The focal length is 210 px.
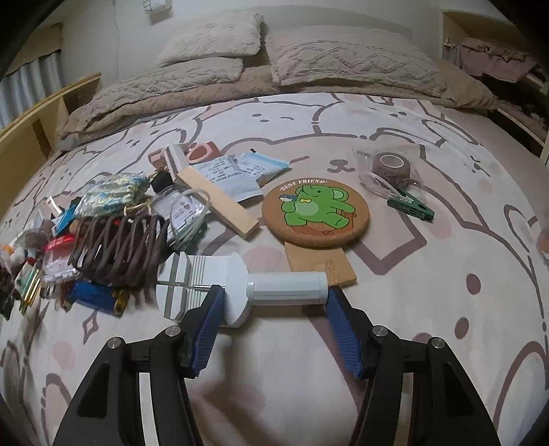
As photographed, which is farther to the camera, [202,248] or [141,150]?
[141,150]

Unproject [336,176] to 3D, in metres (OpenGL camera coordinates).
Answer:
(0.067, 0.067, -0.224)

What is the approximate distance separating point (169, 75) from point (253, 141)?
21.12 inches

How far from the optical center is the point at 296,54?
0.48 meters

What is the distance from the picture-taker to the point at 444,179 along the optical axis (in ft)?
0.69

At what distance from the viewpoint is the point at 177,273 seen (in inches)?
4.87

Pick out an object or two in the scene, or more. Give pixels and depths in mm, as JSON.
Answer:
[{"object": "cork elephant coaster", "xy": [316, 211], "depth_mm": 176}, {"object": "tape roll", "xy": [391, 166], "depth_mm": 198}, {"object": "green clothes peg", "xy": [409, 206], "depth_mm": 175}, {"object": "brown coiled clip", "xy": [116, 247], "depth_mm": 125}]

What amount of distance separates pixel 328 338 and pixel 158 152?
0.29 m

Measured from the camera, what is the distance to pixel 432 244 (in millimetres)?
151

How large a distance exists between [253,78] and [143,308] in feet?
2.13

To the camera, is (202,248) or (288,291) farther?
(202,248)

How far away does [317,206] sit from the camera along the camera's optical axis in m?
0.18

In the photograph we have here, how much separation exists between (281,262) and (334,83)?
2.015 feet

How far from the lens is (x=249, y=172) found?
22.5 cm

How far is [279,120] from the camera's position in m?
0.35

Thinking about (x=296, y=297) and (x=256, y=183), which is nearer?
(x=296, y=297)

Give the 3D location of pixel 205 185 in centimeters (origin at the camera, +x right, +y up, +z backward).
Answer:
(-6.6, 4.6, -18.3)

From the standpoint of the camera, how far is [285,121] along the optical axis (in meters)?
0.34
